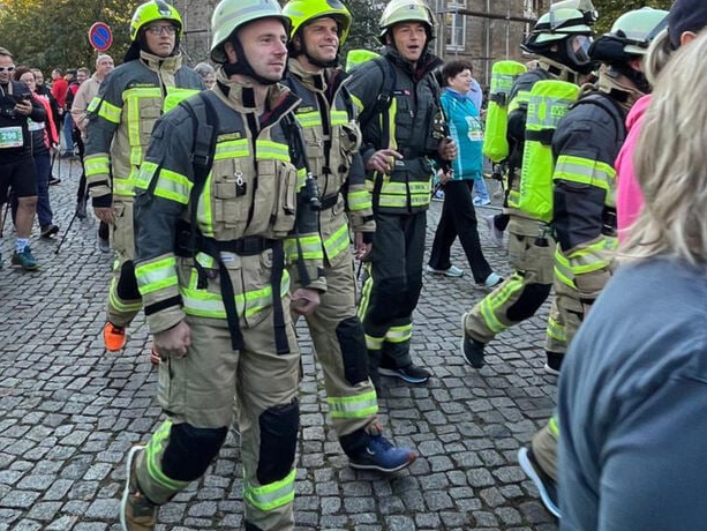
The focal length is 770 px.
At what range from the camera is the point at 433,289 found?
24.4 feet

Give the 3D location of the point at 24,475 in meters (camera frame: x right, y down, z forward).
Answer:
(-1.64, 1.04, 3.80)

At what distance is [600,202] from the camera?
3534mm

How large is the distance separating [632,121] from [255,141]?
1418mm

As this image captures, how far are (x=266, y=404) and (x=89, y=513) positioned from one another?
1127 millimetres

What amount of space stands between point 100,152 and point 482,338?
297cm

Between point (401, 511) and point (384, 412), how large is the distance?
1.07m

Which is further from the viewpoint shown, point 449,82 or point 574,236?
point 449,82

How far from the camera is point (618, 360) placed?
108 centimetres

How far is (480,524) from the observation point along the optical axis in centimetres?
343

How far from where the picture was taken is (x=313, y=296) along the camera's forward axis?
130 inches

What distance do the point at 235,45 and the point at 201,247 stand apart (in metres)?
0.82

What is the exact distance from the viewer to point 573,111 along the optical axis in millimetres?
3509

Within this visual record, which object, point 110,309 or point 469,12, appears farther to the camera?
point 469,12

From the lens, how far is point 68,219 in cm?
1082

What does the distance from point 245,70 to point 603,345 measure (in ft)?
7.30

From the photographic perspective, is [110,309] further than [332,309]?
Yes

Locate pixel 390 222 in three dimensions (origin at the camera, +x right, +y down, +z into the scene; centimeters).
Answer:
(22, -26, 463)

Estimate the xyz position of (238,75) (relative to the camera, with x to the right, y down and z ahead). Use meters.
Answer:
(-0.46, -0.76, 3.02)

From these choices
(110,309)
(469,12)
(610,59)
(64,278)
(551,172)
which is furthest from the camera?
(469,12)

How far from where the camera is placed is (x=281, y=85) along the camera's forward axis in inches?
129

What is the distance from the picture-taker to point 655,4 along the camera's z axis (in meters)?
18.9

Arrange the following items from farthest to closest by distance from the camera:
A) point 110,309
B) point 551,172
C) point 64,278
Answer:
1. point 64,278
2. point 110,309
3. point 551,172
